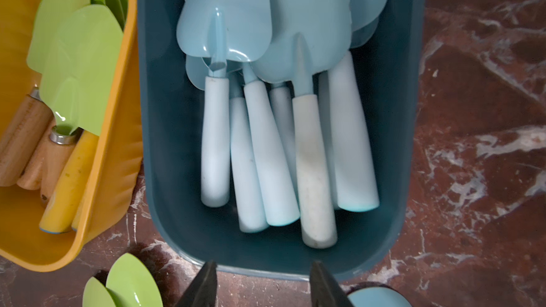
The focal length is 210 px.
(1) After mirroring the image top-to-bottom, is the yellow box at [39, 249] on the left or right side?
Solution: left
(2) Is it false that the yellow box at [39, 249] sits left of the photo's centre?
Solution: no
